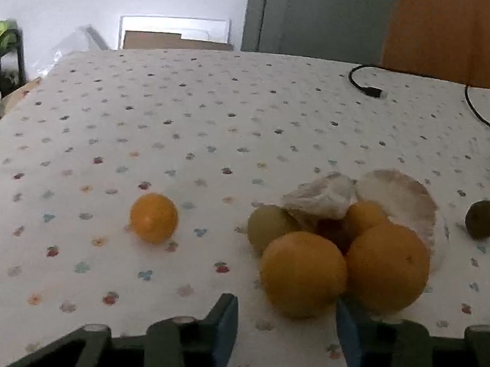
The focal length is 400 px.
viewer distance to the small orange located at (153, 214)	19 cm
